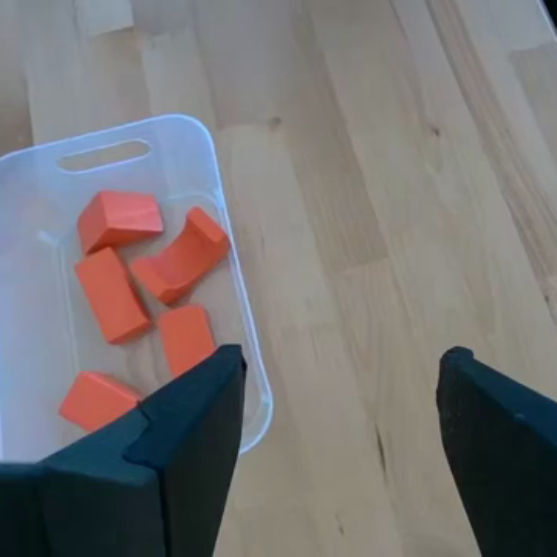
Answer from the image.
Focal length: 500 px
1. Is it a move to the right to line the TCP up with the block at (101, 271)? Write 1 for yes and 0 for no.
0
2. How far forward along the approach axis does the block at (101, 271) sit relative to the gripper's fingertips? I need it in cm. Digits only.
22.4
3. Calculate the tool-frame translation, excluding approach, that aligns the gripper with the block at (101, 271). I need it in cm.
left by 14.1, down by 5.4
